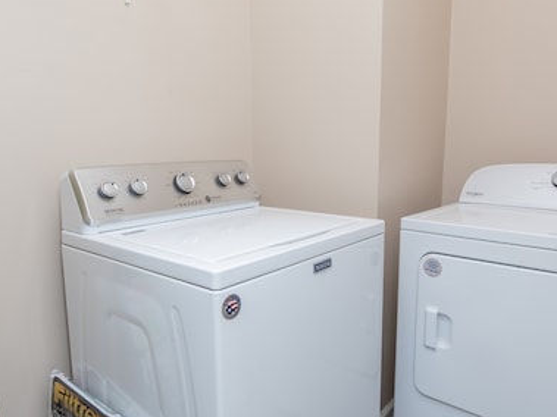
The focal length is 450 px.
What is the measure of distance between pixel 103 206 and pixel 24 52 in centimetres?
47

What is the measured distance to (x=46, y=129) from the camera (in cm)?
128

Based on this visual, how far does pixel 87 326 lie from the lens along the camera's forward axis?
126 cm

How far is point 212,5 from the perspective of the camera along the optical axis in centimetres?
171

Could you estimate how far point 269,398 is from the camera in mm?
1045

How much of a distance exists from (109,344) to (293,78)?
1176 millimetres

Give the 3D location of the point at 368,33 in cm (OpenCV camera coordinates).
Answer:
(31, -61, 154)

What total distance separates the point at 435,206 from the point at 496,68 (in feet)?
2.16

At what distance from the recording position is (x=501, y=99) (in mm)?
1948

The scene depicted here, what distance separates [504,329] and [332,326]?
539mm

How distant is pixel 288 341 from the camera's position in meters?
1.07

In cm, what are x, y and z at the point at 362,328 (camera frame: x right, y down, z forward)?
(25, 35, 133)

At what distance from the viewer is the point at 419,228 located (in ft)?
4.80

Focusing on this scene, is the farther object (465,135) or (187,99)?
(465,135)

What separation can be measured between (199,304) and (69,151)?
2.37 ft

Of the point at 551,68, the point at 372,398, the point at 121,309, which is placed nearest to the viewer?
the point at 121,309

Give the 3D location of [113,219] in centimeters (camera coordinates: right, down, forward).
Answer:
(-46, 3, 123)

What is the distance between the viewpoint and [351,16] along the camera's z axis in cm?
157

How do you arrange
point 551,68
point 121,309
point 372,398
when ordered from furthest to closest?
point 551,68 > point 372,398 > point 121,309

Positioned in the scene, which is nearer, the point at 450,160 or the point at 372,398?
the point at 372,398

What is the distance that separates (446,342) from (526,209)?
593mm

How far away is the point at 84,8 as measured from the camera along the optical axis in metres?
1.32

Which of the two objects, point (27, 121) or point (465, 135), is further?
point (465, 135)
